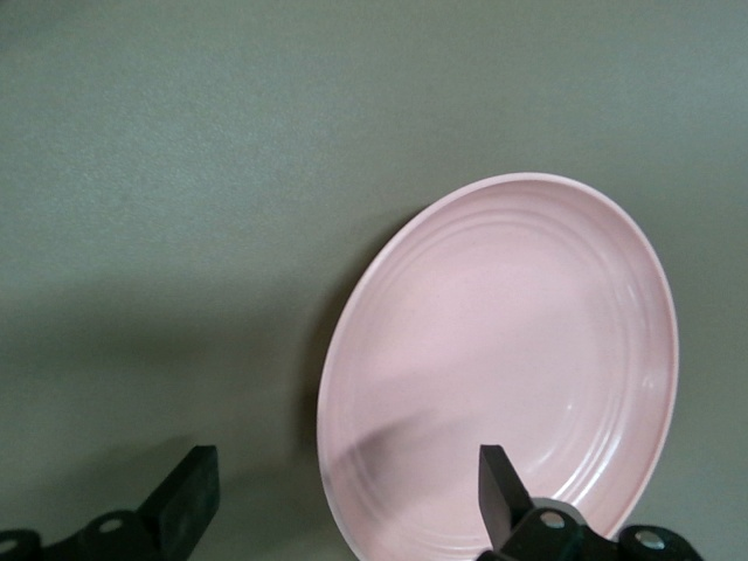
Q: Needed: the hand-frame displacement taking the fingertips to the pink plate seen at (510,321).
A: Right by 7.5 centimetres, then up by 3.9 centimetres, then forward by 6.2 centimetres.
